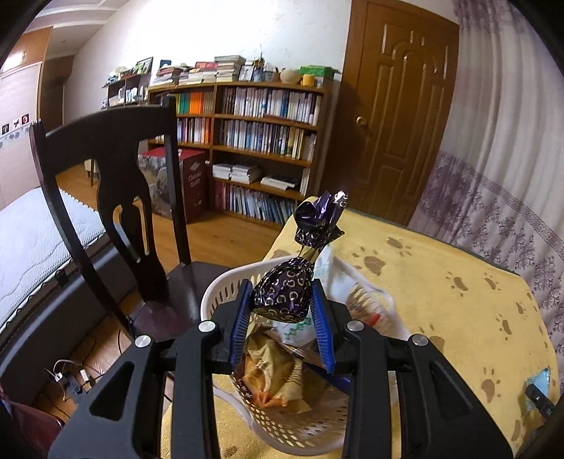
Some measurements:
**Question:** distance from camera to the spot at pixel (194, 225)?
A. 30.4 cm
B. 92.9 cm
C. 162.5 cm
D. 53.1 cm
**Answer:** C

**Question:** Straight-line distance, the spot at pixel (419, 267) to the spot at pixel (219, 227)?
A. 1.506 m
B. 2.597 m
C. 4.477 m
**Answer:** A

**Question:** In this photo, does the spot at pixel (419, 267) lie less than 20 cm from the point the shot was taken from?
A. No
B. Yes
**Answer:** A

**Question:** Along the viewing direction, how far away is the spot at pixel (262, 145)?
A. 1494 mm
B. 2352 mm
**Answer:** A

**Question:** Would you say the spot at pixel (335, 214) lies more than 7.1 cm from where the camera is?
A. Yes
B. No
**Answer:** A

